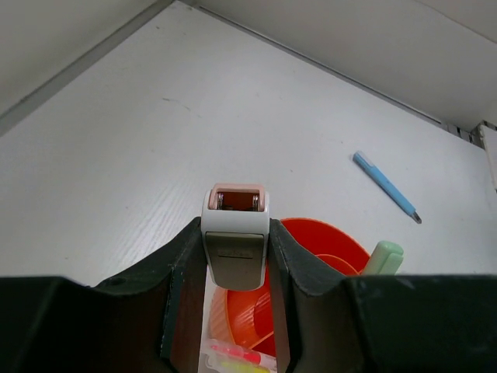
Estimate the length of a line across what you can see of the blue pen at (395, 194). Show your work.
True size ≈ 14.0 cm
Endpoints: (354, 153), (421, 220)
Size in pixels = √((421 − 354)² + (220 − 153)²) = 95 px
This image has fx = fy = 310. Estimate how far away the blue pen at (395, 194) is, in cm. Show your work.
Distance from the camera = focal length × true size ÷ size in pixels = 310 × 14.0 ÷ 95 = 45.7 cm
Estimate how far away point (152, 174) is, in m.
0.365
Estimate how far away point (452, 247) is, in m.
0.444
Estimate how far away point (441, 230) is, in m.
0.456
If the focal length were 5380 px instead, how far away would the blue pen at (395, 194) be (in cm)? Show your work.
Distance from the camera = focal length × true size ÷ size in pixels = 5380 × 14.0 ÷ 95 = 792.8 cm
